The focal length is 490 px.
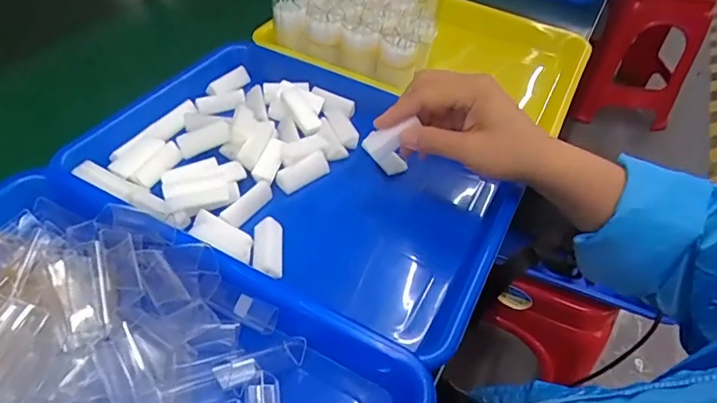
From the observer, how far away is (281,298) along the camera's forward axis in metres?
0.31

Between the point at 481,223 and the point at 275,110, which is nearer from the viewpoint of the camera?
the point at 481,223

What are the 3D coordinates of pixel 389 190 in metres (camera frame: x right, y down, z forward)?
(0.028, -0.010, 0.445)

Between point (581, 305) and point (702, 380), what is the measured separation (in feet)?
1.61

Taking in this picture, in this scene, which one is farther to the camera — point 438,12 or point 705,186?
point 438,12

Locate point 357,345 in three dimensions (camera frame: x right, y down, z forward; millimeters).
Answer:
(-1, 86, 297)

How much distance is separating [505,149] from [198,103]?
0.941ft

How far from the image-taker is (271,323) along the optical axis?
0.31 m

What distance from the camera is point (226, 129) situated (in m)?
0.42

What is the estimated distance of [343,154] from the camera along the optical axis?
1.449 feet

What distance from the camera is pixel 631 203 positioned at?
350mm

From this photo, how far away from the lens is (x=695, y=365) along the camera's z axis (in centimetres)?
26.1

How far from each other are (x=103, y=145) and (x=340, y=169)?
0.646 feet

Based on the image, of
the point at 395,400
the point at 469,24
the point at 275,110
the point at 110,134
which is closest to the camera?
the point at 395,400

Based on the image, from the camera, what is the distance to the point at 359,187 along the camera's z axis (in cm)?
44.4

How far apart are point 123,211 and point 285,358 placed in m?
0.15

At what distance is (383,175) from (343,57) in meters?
0.15

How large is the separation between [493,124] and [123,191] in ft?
0.90

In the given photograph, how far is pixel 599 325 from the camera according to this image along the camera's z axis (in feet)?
2.33

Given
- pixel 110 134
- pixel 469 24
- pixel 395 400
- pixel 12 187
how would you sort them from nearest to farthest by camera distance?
pixel 395 400 < pixel 12 187 < pixel 110 134 < pixel 469 24

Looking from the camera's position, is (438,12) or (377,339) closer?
(377,339)

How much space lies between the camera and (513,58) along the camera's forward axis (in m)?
0.68

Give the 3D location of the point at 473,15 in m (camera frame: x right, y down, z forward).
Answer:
(0.142, -0.230, 0.613)
